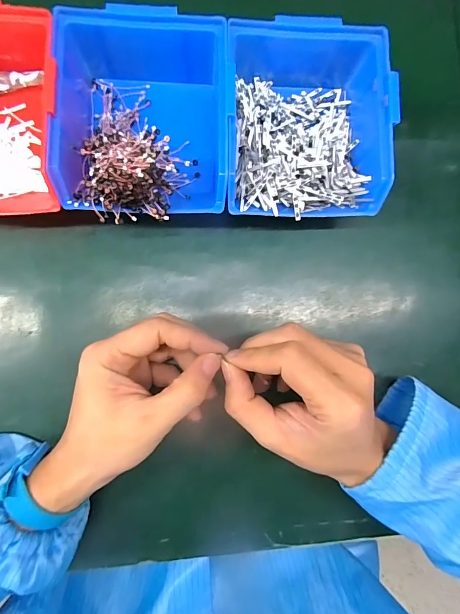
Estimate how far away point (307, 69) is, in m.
0.259
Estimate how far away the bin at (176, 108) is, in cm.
27.7
